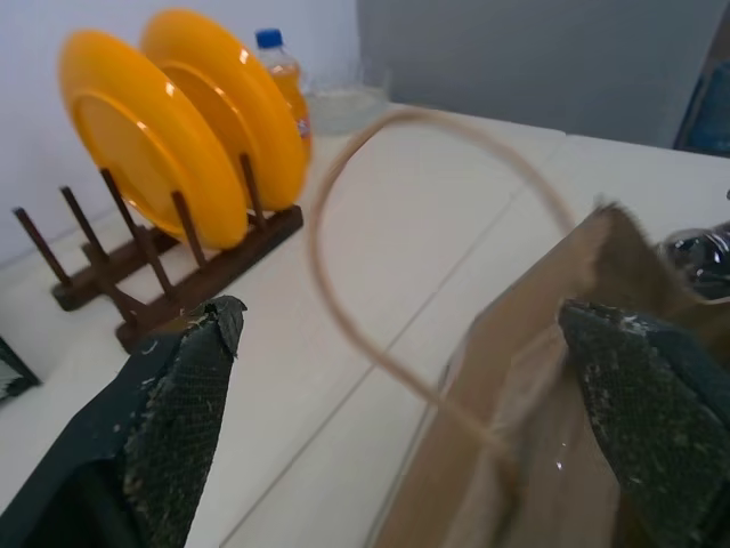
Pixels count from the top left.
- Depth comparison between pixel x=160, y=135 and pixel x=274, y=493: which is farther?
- Pixel x=160, y=135
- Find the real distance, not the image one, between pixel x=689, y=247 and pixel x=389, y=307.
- 0.223 m
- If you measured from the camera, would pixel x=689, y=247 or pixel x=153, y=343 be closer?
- Pixel x=153, y=343
